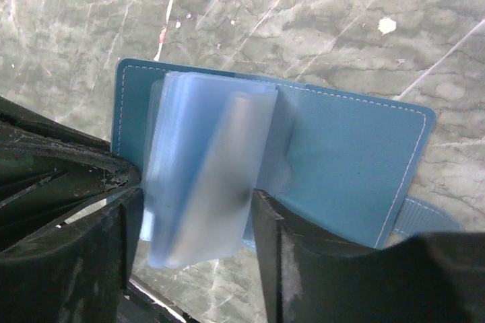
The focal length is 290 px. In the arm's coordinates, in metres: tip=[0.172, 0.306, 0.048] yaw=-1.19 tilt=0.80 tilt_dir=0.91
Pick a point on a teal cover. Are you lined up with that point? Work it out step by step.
Teal cover: pixel (349, 162)
Where the gripper would land if lowered vertically: (197, 196)
Gap right in the image ≈ 0.067 m
Gap up in the image ≈ 0.016 m
Image right, in the arm's axes = (cos(yaw), sin(yaw)) = (cos(-1.19), sin(-1.19)) = (0.372, -0.928)
Image up, in the arm's axes = (-sin(yaw), cos(yaw)) = (0.928, 0.372)
Move = gap right × image right + gap up × image up = 0.067 × (0.372, -0.928) + 0.016 × (0.928, 0.372) = (0.040, -0.056) m
New position = tip + move = (0.172, 0.306) + (0.040, -0.056) = (0.212, 0.250) m
Distance to move = √(0.040² + (-0.056)²) = 0.069 m
Lined up (within 0.02 m)? 0.069 ≥ 0.02, so no
